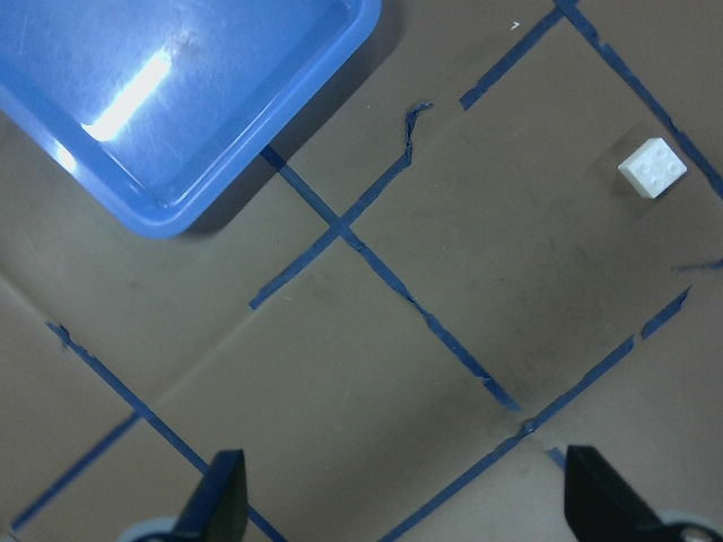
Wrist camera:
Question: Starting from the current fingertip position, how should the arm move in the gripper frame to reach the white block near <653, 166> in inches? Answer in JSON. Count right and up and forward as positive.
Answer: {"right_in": 7.9, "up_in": 4.3, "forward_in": 9.5}

